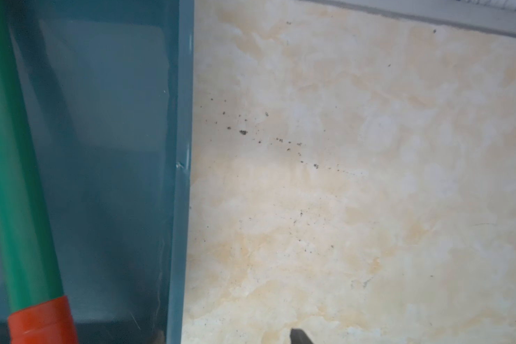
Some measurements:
[request] The green-shafted hoe located at [4, 159]: how far in front of the fingers, along the direction the hand points?
A. 5.4 cm
B. 20.1 cm
C. 13.0 cm
D. 8.4 cm
[reply] A. 5.4 cm
[request] What left-right shift would put the TCP in line with the green-shafted hoe located at [4, 159]?
A. left: 11.9 cm
B. right: 11.9 cm
[reply] A. left: 11.9 cm
